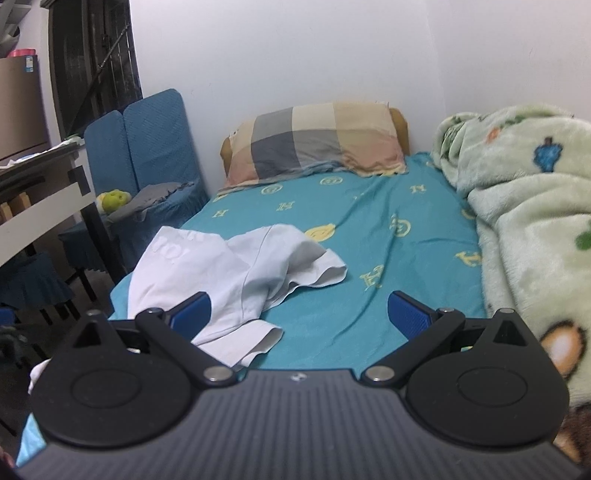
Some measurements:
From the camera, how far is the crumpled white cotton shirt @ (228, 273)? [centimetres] Maybe 38.8 cm.
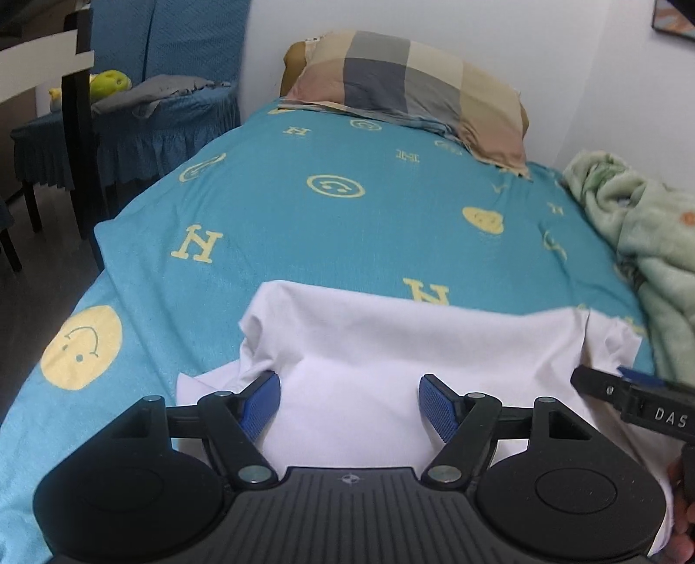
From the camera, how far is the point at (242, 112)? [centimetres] Maybe 99.7 cm.
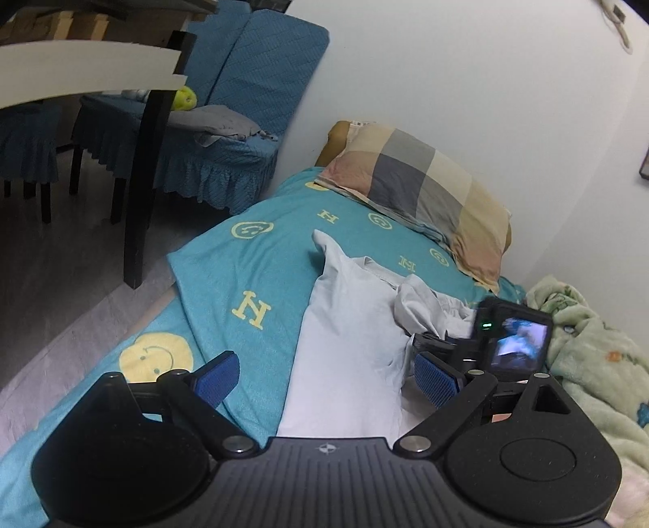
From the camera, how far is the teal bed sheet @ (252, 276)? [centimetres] Maybe 39.6 cm.
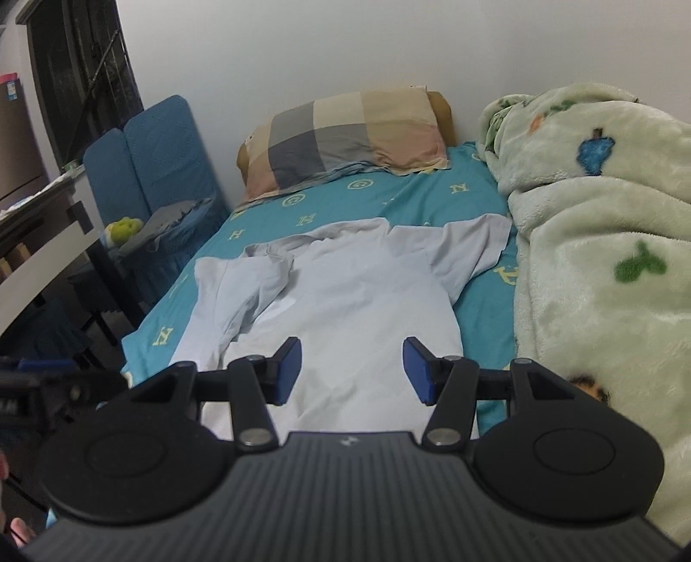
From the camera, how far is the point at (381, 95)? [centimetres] Maybe 99.8 cm.
